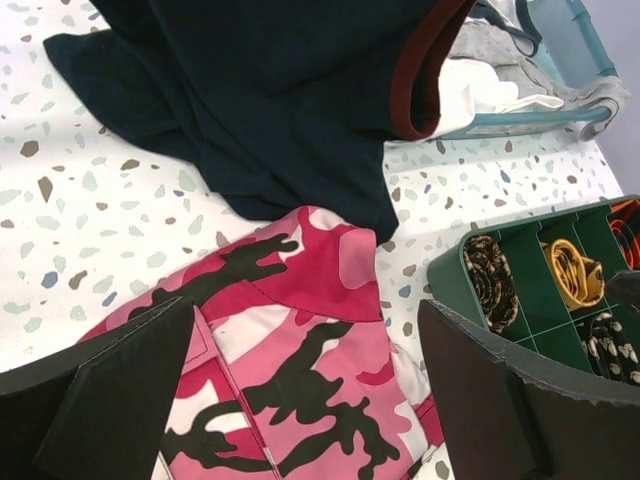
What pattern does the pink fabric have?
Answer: It has a camouflage pattern of pink, deep red, white and dark blotches.
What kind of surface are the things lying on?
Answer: A white speckled, terrazzo-like surface
How far would I have to move to get from the pink camouflage garment located at <300, 340> to point <145, 66> in a straight line? Answer in mm. Leave out the unit.
Answer: 307
Which has the larger depth value, point <413, 198> or point <312, 332>?
Answer: point <413, 198>
quick check: point <144, 361> or the pink camouflage garment located at <300, 340> closer to cam?
Answer: point <144, 361>
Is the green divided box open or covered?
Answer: Open
